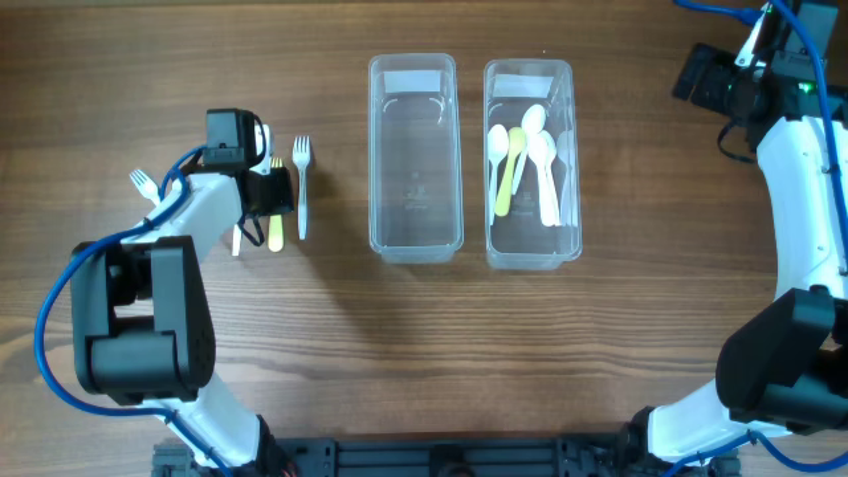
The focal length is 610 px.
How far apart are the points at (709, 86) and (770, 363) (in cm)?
39.1
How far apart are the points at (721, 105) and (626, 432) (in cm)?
40.4
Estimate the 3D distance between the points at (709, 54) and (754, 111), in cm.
19.7
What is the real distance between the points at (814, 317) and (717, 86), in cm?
38.0
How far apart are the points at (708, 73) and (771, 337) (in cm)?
38.4
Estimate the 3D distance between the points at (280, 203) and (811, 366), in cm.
65.3
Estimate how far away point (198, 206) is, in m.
0.575
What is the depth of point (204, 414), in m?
0.556
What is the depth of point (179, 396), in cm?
50.0
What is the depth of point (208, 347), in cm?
51.0
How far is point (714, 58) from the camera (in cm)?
70.2
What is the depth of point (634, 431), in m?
0.708
